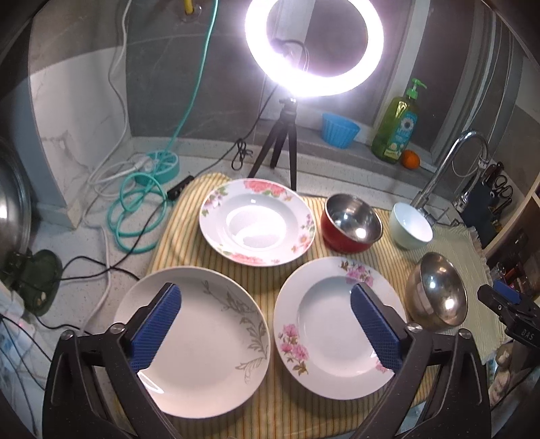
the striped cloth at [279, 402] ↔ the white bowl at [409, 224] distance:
0.419 meters
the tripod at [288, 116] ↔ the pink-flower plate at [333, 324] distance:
0.366 meters
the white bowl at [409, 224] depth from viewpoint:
0.381 meters
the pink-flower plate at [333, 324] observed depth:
0.242 meters
